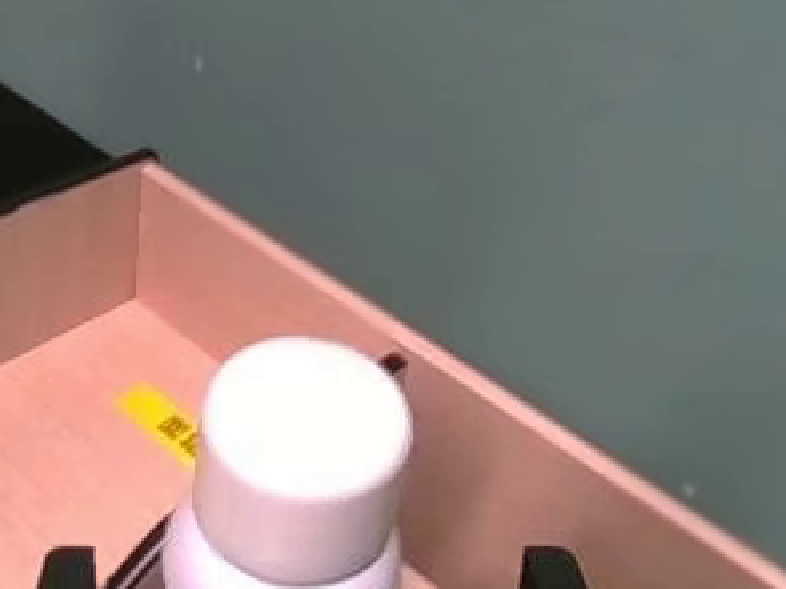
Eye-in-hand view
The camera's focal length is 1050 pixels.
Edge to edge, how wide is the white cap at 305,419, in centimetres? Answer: 3.2
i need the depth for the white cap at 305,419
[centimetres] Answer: 16.7
